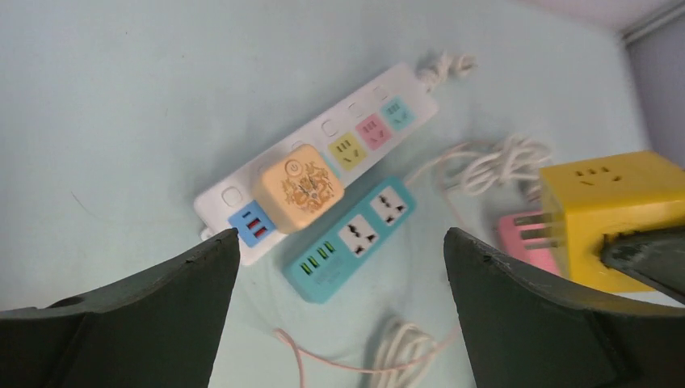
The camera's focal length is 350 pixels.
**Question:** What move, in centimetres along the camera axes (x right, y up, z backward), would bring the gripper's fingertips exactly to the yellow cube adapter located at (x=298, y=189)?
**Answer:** -3.6, 2.3, -13.2

